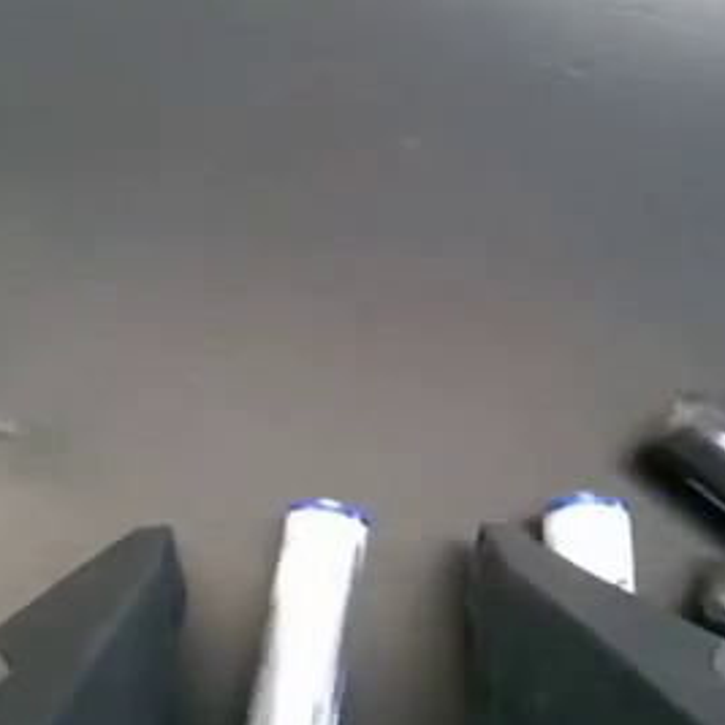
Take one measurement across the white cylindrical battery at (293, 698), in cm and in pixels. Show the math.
Physical size ~ 1.0 cm
Opposite edges: (252, 692), (338, 706)
Size in pixels = sqrt((338 - 252)**2 + (706 - 692)**2) = 87 px
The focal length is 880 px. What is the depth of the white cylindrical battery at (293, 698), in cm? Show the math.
Depth = focal length * physical size / size in pixels = 880 * 1.0 / 87 = 10.1 cm
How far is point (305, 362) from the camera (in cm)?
12.9
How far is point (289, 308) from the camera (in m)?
0.13
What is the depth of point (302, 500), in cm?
11.9
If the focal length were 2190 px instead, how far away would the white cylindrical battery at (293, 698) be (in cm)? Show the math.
Depth = focal length * physical size / size in pixels = 2190 * 1.0 / 87 = 25.2 cm
